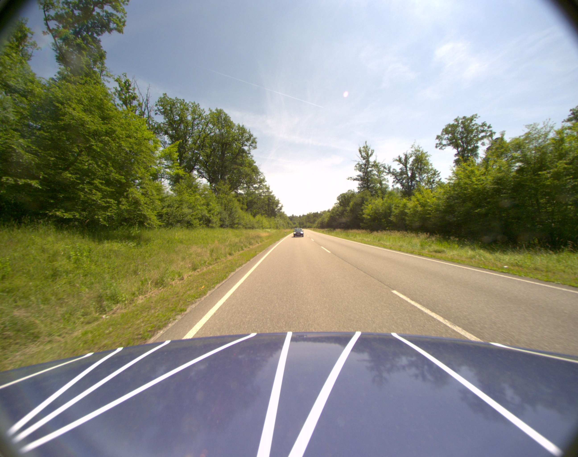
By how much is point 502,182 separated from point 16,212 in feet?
79.7

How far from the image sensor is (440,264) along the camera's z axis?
8.69 meters

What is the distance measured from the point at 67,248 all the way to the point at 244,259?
674 cm

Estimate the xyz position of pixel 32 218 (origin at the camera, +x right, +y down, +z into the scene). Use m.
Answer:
(-9.64, -0.45, 7.59)

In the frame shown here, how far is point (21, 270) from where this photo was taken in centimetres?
506

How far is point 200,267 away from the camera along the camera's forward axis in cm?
891

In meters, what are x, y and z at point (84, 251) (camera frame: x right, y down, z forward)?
(-6.70, 0.68, 6.61)

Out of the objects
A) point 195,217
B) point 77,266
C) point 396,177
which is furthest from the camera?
point 396,177

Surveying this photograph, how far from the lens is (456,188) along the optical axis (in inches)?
648

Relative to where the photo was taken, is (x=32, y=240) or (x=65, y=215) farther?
(x=65, y=215)

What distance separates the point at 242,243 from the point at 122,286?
11.2m

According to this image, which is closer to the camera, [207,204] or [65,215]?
[65,215]

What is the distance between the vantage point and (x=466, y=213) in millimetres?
15591

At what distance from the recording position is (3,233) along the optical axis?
245 inches

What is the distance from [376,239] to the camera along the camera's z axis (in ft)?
69.7

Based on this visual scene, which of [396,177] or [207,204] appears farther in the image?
[396,177]

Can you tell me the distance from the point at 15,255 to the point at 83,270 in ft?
4.88

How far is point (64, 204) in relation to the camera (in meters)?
8.20

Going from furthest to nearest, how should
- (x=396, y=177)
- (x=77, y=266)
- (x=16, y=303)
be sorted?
(x=396, y=177)
(x=77, y=266)
(x=16, y=303)

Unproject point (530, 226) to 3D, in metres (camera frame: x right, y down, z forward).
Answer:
(15.39, -0.28, 12.99)

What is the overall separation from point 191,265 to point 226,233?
12776 mm

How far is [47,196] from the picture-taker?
7908 millimetres

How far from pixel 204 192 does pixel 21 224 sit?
16.8 m
